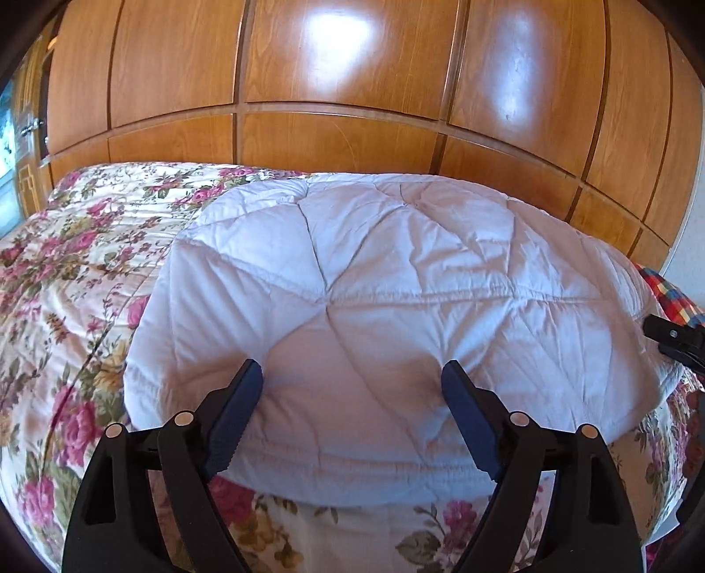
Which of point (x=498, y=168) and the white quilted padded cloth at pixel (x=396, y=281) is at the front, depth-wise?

white quilted padded cloth at pixel (x=396, y=281)

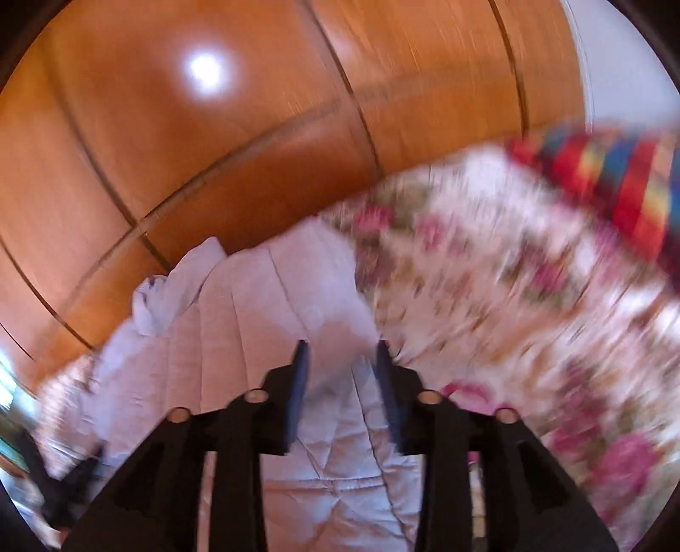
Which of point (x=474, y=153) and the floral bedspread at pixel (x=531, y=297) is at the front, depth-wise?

floral bedspread at pixel (x=531, y=297)

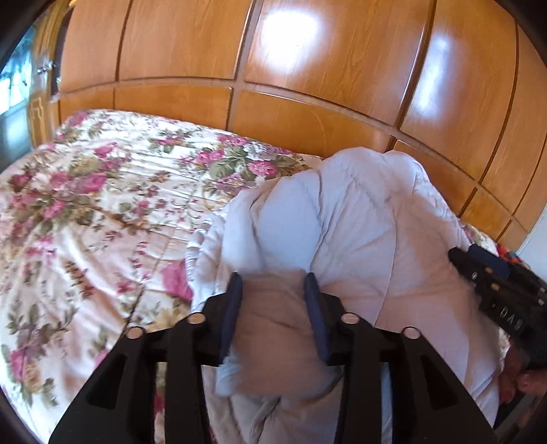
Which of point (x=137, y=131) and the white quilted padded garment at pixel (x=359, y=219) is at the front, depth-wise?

white quilted padded garment at pixel (x=359, y=219)

